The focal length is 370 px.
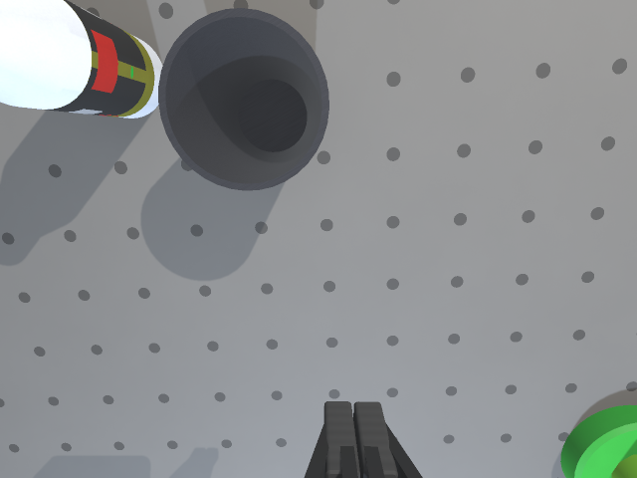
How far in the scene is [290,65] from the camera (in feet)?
0.596

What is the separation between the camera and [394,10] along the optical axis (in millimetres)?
214

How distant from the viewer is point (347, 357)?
0.902ft

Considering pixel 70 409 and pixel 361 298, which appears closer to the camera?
pixel 361 298

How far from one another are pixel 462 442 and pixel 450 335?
0.097m

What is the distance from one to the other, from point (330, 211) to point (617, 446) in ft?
0.879

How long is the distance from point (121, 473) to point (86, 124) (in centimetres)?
28.0

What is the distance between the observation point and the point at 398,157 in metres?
0.236

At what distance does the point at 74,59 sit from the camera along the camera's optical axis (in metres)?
0.147

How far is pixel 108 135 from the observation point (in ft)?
0.777

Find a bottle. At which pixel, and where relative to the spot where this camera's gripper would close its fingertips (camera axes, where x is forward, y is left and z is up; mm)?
(74,62), offset (50, 106, 117)

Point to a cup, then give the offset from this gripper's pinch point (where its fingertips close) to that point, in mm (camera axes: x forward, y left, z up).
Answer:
[243,99], offset (128, 55, 132)

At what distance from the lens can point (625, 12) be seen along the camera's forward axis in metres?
0.211

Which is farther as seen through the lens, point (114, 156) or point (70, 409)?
point (70, 409)

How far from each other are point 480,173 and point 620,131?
8.7cm

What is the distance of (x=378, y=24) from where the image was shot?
21.6cm

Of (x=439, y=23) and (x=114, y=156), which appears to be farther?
(x=114, y=156)

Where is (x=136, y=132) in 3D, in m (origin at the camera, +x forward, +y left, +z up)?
(0.236, 0.117, 0.068)

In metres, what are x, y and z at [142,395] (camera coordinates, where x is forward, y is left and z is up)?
(0.288, 0.138, -0.123)
